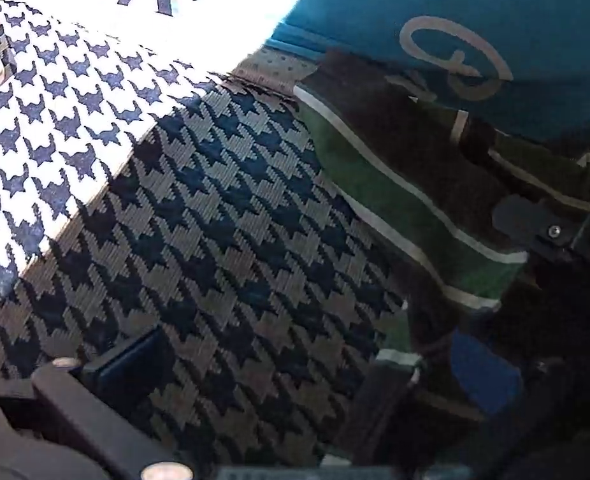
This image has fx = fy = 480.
Measured from the camera, the shirt at (398, 193) is 9.2 in away.
The camera sees pixel (348, 336) at a depth of 7.9 in.
The z-distance from the camera to pixel (435, 25) is 10.6 in.
Pixel (316, 310) has a depth from the camera of 8.1 in.
The depth at pixel (399, 247) is 9.0 in.
Pixel (506, 175) is at a depth of 9.8 in.
